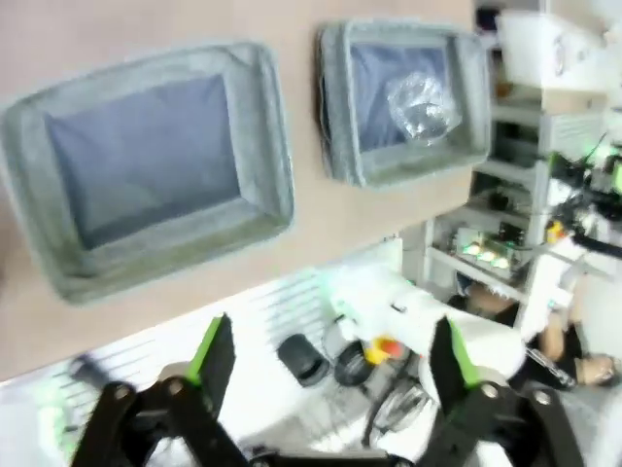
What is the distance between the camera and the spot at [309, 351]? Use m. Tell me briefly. 0.734 meters from the camera.
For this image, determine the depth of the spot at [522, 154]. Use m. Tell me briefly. It's about 1.340 meters away.
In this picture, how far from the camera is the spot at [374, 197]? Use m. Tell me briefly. The depth is 0.558 meters.
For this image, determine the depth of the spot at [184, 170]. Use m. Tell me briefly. Looks like 0.383 meters.
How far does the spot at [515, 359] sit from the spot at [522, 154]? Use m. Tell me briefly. About 1.138 meters.
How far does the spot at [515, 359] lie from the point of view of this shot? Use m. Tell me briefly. Approximately 0.536 meters.
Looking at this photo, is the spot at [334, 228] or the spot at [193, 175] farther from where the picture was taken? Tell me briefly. It's the spot at [334, 228].
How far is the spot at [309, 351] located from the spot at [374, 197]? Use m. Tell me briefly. Estimated: 0.370 meters.
